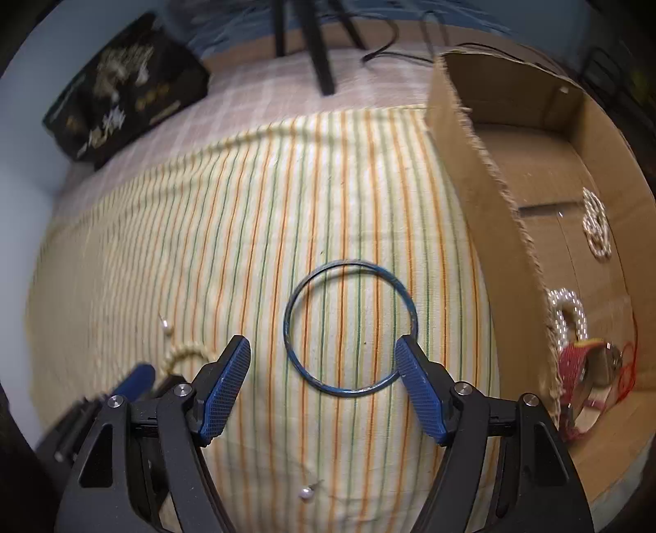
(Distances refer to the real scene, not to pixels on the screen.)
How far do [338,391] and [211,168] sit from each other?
0.183m

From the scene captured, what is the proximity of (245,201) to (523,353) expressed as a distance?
179mm

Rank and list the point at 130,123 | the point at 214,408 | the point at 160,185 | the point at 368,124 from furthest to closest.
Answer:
the point at 130,123 → the point at 160,185 → the point at 368,124 → the point at 214,408

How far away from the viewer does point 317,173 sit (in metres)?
0.156

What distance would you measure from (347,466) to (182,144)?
0.299 m

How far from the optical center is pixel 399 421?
11.0cm

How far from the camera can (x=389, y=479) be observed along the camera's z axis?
101 millimetres

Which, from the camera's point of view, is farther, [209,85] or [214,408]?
[209,85]

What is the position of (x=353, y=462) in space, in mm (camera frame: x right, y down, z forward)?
(16, 102, 108)

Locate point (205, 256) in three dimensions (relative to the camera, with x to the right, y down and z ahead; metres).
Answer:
(-0.079, -0.011, 0.157)

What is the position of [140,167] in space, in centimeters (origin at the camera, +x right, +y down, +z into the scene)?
(-20.4, -11.8, 21.0)

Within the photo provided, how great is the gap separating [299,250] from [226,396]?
90 mm

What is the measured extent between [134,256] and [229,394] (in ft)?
0.541

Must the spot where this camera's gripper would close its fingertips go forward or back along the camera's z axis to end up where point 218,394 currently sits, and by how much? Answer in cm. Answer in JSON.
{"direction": "back", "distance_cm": 5.5}

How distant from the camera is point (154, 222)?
0.176 meters

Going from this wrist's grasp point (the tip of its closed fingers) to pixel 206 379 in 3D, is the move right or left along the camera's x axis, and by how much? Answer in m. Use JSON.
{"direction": "left", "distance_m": 0.044}

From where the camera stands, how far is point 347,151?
15.7 centimetres

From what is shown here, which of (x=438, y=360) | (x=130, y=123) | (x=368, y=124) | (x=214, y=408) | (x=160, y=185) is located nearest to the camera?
(x=214, y=408)

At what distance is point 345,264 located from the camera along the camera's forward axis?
0.137 m

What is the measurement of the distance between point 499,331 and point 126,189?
13.30 inches

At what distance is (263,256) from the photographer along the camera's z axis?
0.148 m

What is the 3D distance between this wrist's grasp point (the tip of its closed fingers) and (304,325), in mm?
14

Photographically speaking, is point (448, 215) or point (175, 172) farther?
point (175, 172)

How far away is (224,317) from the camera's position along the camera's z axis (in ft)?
0.467

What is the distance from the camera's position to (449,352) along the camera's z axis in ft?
0.374

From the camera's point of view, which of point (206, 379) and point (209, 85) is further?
point (209, 85)

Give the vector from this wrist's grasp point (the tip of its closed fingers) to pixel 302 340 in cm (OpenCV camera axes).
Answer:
(-1.2, -0.1, 0.2)
